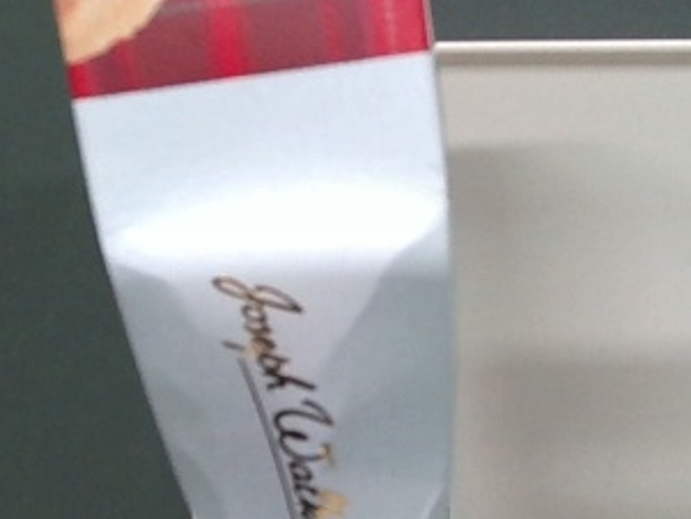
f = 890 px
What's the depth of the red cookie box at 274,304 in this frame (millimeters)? Somewhere near 94 millimeters.
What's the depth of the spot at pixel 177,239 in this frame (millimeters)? Somewhere near 95 millimeters.
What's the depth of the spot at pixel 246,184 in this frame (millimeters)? Somewhere near 95 millimeters.
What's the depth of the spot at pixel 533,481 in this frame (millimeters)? Somewhere near 303 millimeters.
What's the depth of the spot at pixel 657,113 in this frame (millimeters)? Somewhere near 273 millimeters.
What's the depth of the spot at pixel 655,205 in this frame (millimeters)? Somewhere near 278 millimeters.
